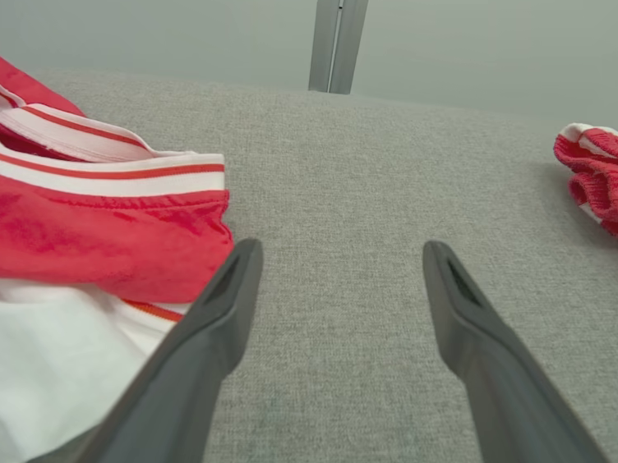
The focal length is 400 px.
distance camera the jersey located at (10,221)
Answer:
14.8 centimetres
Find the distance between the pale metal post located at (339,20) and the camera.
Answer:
60.8 centimetres
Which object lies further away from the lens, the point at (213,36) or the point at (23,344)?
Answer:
the point at (213,36)
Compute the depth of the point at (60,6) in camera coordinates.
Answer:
58.4 centimetres
